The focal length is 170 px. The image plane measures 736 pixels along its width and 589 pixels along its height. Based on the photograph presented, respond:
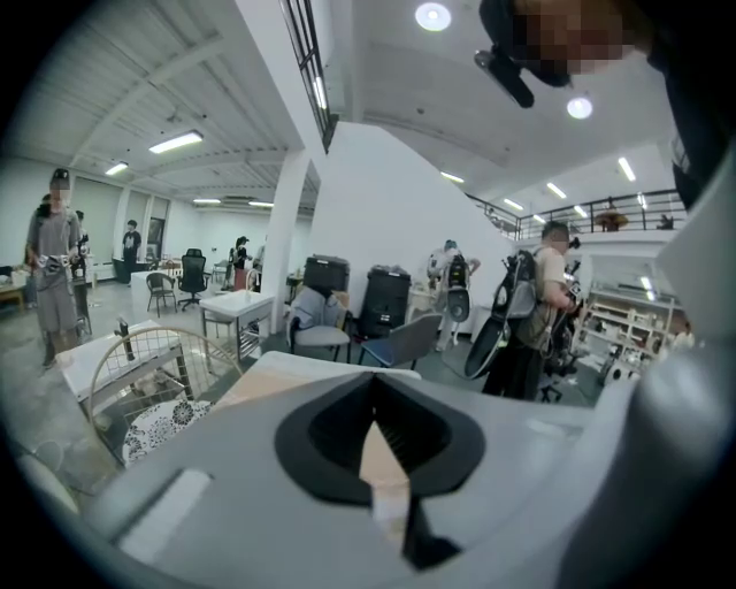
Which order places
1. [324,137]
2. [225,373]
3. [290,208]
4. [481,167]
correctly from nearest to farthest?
[225,373], [290,208], [324,137], [481,167]

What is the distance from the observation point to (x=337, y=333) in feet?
4.705

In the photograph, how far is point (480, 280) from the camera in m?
3.071

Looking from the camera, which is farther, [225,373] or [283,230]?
[283,230]

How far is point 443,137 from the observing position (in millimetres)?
4537

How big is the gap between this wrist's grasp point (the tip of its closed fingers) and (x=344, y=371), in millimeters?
569

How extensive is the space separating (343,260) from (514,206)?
9.387 metres

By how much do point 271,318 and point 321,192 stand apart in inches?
83.49

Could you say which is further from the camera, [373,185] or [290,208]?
[373,185]

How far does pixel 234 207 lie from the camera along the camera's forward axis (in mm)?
4027

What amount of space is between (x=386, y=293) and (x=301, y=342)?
125.8 cm

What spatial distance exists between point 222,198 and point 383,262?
5.037 m

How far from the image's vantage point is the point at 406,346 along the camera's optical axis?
104.8 cm

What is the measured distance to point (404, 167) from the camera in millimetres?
2679

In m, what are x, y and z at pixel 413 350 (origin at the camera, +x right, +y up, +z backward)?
(0.307, -0.432, -1.112)

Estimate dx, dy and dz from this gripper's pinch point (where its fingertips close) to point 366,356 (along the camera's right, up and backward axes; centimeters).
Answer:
(-3.0, -75.0, -180.5)

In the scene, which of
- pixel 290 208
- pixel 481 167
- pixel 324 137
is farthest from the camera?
pixel 481 167

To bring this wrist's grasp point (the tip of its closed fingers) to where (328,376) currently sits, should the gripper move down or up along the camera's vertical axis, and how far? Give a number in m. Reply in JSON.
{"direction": "down", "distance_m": 0.261}

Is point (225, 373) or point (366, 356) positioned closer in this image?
point (225, 373)

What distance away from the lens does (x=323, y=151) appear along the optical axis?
2281 mm

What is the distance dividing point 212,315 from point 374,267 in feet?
6.902

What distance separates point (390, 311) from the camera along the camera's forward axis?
2.184 meters

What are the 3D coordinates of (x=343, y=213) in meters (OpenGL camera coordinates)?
(-0.409, 1.206, -2.696)

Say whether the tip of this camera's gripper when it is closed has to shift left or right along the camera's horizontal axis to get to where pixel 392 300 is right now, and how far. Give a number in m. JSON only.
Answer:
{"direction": "right", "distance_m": 0.303}

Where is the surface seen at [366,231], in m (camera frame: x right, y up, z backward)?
(-0.032, 0.904, -2.761)

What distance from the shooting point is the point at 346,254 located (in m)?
2.773

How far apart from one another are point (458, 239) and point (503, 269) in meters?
1.284
